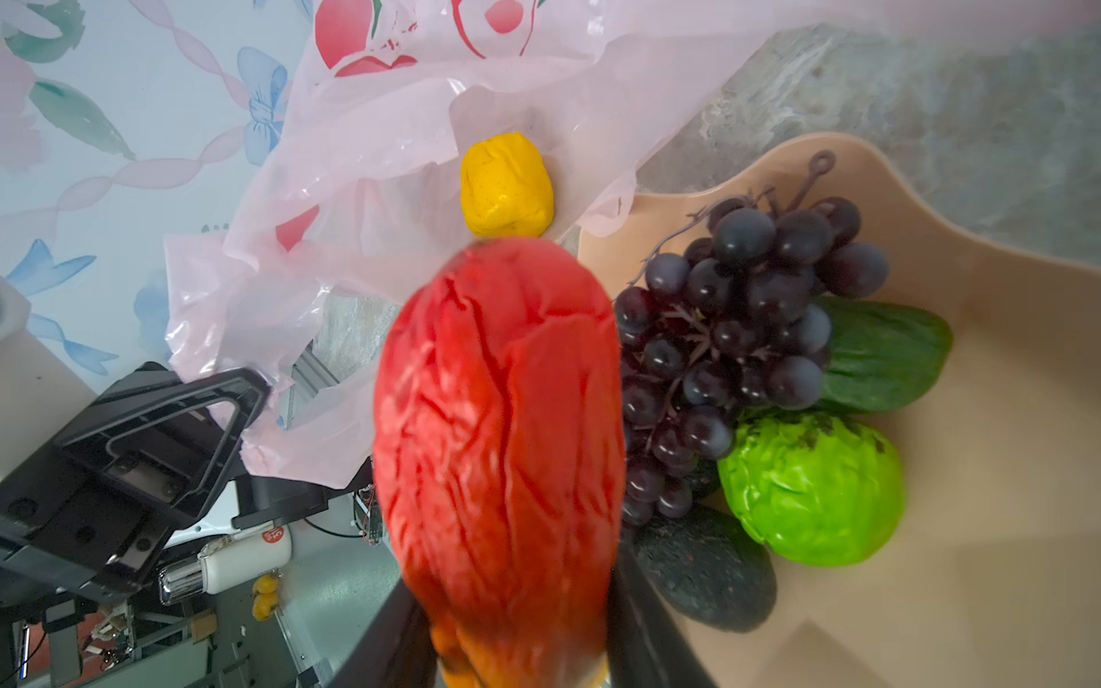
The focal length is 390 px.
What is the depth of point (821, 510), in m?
0.15
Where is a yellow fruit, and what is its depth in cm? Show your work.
Position in the image: (506, 182)
Edge pixels: (461, 186), (551, 184)
Size in the image = sqrt((551 - 461)^2 + (186 - 184)^2) = 90 px
Physical size ≈ 6.6 cm
Depth = focal length * physical size / size in the image = 390 * 6.6 / 90 = 28.6 cm
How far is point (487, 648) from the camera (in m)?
0.07
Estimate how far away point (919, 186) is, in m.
0.18
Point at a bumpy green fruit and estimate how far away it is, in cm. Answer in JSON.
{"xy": [812, 471], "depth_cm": 14.9}
